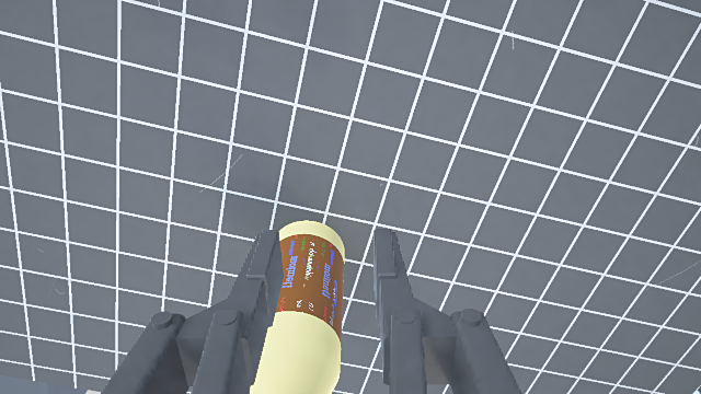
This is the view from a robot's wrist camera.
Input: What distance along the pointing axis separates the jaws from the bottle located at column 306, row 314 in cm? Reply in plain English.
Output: It's 3.9 cm.
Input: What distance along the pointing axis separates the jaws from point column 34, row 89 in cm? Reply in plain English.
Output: It's 11.9 cm.
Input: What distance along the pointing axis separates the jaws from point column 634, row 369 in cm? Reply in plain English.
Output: It's 12.1 cm.
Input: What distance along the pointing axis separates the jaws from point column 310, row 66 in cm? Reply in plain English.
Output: It's 11.8 cm.
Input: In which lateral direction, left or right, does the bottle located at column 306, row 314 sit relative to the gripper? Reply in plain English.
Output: Left, I think.
